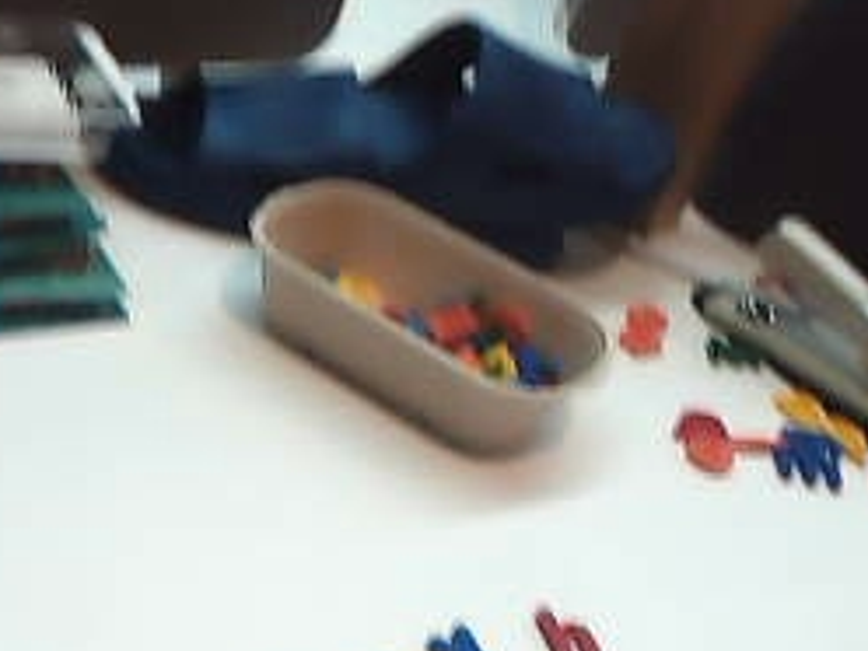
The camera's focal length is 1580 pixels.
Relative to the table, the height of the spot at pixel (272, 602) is 0.0 centimetres.
